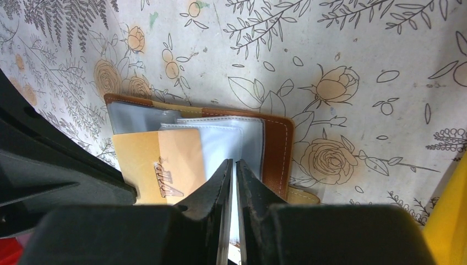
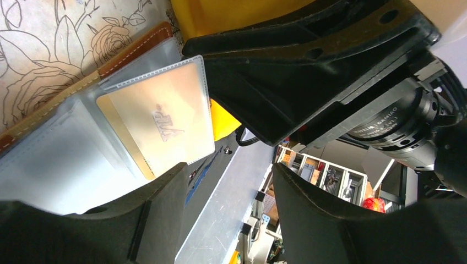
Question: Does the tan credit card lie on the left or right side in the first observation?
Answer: left

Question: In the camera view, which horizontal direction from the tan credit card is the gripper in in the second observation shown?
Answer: right

